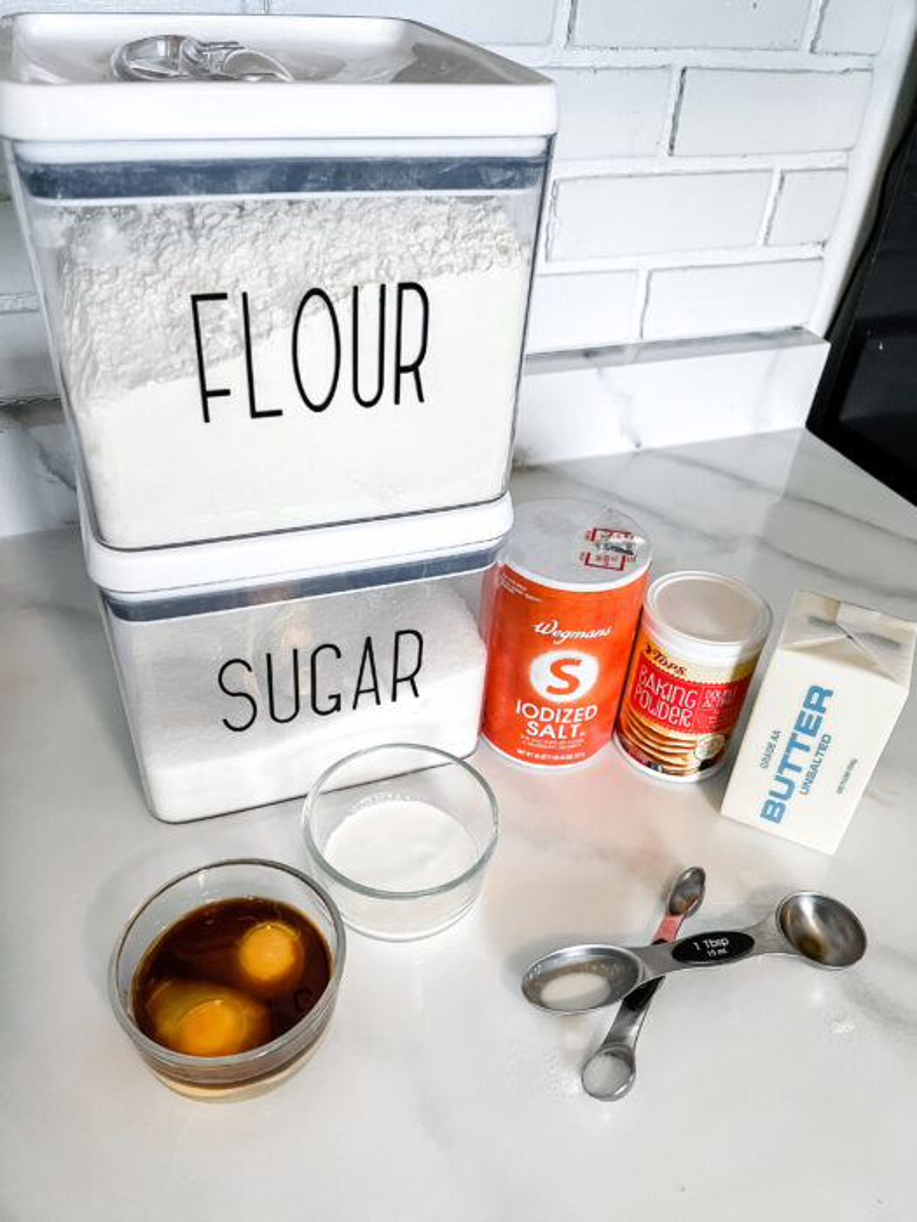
length of the measuring spoon at x=645, y=964: 6.0 inches
length of the white container lid at x=308, y=556: 7.2 inches
depth reading for the small glass bowl at x=186, y=903: 25.9 inches
the small glass bowl at x=186, y=903 physical width: 4.1 inches
